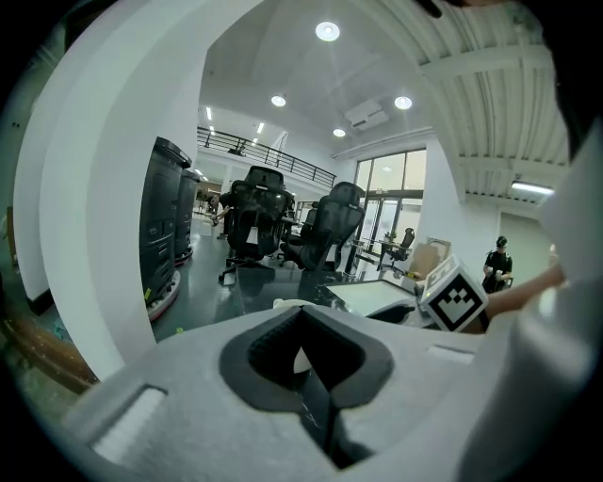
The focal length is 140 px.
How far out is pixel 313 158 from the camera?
243.13 inches

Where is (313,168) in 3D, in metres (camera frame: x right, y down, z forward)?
(0.574, -3.292, 6.266)

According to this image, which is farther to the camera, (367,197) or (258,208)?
(367,197)

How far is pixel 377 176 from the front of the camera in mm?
5503

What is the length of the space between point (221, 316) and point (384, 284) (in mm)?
1052

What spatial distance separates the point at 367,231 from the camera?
5.66 m

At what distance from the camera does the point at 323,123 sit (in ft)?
16.58

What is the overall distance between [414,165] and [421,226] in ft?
8.26

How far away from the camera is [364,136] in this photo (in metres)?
5.11

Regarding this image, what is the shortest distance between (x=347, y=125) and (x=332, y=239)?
6.23 meters

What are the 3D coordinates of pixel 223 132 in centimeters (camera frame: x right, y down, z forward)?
(-328.6, -455.3, 477.2)

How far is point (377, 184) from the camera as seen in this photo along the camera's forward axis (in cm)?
549.0

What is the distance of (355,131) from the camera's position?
16.549 ft

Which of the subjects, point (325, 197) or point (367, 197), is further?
point (367, 197)

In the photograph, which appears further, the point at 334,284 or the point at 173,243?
the point at 173,243

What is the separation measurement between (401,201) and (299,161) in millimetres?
4610

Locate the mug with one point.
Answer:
[300, 361]

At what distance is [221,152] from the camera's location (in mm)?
4395
